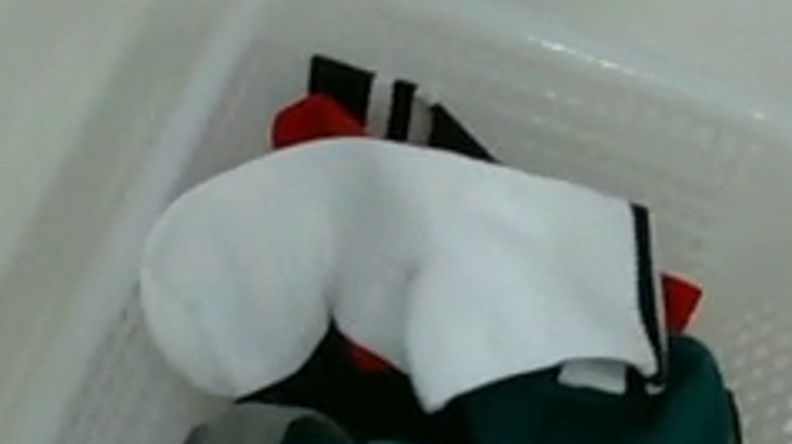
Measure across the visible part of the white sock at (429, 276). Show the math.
Real size ≈ 18.3 cm
Edges: (145, 259), (656, 291)
Size in pixels = √((656 - 145)² + (291 - 259)²) = 512 px
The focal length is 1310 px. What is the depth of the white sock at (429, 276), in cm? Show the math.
Distance = focal length · real size / size in pixels = 1310 · 18.3 / 512 = 46.8 cm
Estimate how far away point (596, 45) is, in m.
0.502
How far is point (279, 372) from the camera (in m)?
0.491
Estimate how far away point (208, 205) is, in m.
0.468
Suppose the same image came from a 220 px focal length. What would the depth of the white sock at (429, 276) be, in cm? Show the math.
Distance = focal length · real size / size in pixels = 220 · 18.3 / 512 = 7.9 cm
